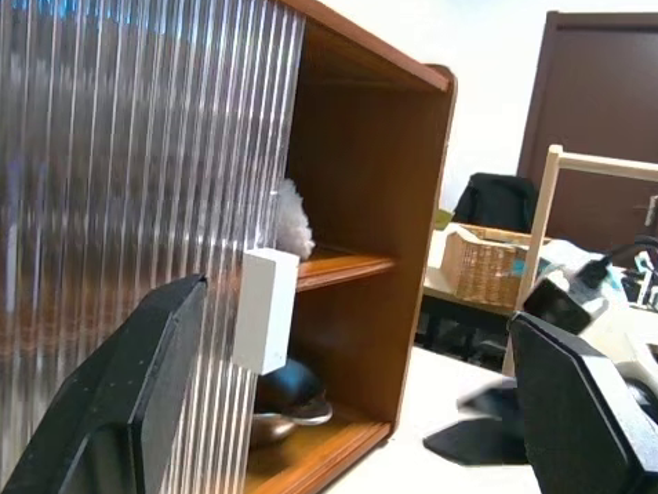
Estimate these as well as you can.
Q1. depth of the spot at <105, 184>
A1. 195 millimeters

Q2. Judging by depth only, is the spot at <26, 380> nearer to the viewer than the spot at <254, 377>?
A2. Yes

Q3. Between the spot at <105, 184> and the spot at <246, 486>, how far is it?
A3. 264 millimeters

Q4. is the spot at <337, 393> nearer to camera compared to the spot at <573, 417>
A4. No

Q5. Not the pixel distance, the real one: how far is the spot at <337, 393> from the spot at <26, 380>?
A5. 374 millimeters

Q6. Find out if the spot at <391, 376> is farther than 1000 millimeters from the camera
A6. No

